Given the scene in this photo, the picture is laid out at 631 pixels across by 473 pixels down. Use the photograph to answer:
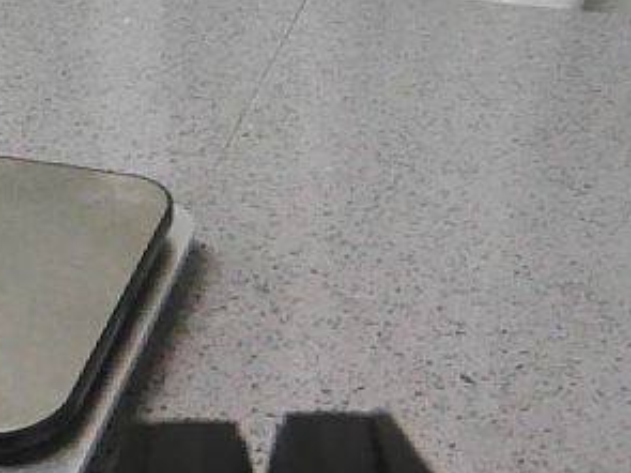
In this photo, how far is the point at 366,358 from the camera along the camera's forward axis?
0.388 m

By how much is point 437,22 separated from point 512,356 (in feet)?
1.009

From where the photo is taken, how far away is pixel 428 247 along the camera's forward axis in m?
0.450

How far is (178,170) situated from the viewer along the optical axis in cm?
48.6

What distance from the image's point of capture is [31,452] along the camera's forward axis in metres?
0.308

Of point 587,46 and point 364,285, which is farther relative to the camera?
point 587,46

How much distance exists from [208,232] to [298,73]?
0.161 meters

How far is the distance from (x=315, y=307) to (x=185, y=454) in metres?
0.308

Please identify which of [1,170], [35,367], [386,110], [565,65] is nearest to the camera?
[35,367]

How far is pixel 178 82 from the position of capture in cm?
56.1

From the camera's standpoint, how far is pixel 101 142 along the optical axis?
1.647 feet

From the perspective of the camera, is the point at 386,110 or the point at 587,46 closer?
the point at 386,110

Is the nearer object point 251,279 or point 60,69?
point 251,279

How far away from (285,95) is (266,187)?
0.094m

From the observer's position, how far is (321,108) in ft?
1.792

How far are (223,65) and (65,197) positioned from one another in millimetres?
210

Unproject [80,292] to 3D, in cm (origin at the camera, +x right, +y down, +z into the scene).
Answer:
(-7.9, 1.9, 34.8)

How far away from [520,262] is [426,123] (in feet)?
0.397

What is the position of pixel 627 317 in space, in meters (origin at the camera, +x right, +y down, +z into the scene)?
(0.120, 0.031, 0.420)

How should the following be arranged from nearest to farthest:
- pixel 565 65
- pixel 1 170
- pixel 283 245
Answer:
1. pixel 1 170
2. pixel 283 245
3. pixel 565 65

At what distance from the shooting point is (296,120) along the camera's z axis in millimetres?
533

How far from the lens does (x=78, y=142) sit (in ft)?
1.641

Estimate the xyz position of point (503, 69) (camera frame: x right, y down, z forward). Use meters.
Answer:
(0.105, -0.094, 0.599)
